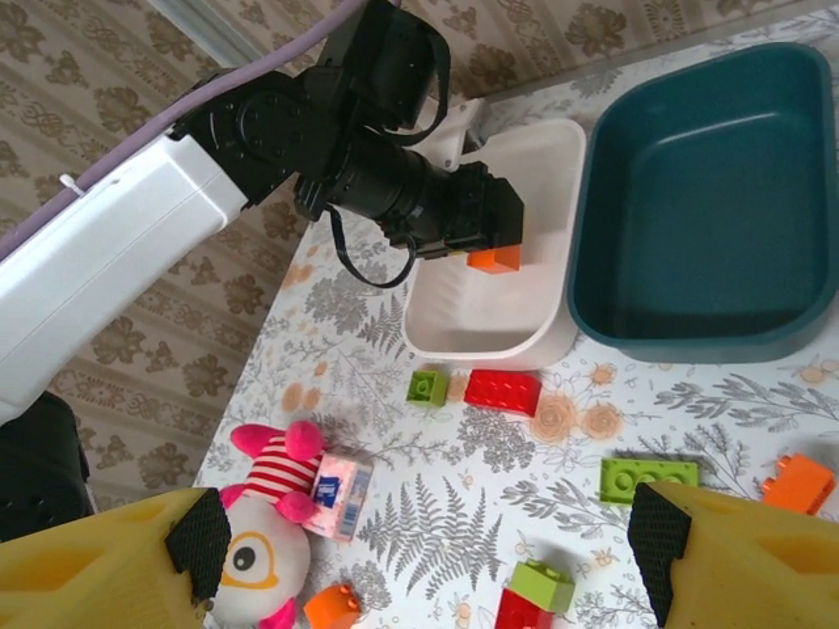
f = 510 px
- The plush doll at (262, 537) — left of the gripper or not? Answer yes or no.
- yes
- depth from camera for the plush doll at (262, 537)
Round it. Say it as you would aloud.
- forty-eight centimetres
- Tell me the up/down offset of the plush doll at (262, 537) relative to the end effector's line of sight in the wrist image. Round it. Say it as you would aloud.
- down: thirty-two centimetres
